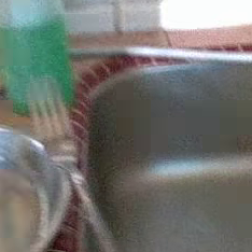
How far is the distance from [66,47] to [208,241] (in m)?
0.24

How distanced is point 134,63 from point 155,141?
9.3 cm

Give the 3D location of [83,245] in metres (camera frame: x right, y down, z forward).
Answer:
(-0.026, 0.071, 0.266)

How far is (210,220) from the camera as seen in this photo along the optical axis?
0.47 metres

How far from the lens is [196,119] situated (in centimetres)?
49.3

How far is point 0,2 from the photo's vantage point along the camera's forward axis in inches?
12.63

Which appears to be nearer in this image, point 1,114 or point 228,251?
point 1,114

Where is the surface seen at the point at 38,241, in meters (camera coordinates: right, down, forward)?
(-0.049, 0.064, 0.245)

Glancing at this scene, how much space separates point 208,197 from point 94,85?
17.9 cm

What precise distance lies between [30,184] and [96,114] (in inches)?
5.81

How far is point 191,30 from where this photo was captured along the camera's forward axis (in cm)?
52.5

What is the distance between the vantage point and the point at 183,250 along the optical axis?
0.44 m

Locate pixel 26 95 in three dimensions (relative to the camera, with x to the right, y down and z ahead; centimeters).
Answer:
(-8.5, -2.6, 36.4)

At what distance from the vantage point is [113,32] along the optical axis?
0.53 m

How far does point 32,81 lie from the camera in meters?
0.36

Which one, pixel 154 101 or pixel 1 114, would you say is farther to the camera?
pixel 154 101

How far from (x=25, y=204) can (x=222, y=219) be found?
253 mm

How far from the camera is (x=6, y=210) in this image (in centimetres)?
27.7

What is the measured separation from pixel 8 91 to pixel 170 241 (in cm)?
22.0

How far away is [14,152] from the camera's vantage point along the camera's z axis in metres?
0.30
